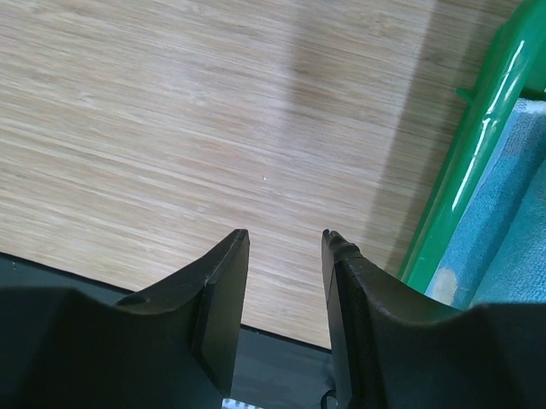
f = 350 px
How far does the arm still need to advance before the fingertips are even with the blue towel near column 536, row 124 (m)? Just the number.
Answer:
0.057
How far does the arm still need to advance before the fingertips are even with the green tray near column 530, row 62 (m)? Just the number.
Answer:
0.036
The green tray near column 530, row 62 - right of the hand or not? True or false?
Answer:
True.
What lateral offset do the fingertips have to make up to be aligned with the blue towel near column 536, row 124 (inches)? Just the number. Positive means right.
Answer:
+5.0
